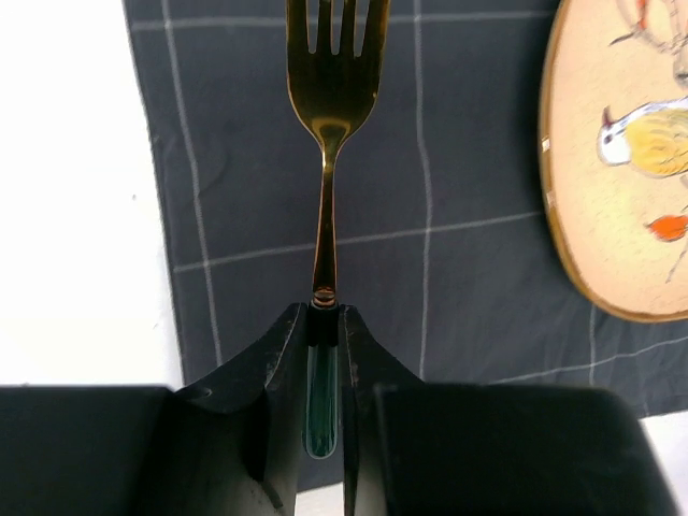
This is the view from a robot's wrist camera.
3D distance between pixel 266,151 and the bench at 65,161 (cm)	7.2
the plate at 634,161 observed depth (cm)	20.2
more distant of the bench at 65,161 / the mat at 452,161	mat
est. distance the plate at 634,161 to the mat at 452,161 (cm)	9.6
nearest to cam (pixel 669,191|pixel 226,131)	pixel 226,131
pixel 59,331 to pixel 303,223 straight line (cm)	10.5
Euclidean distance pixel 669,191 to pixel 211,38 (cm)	22.7
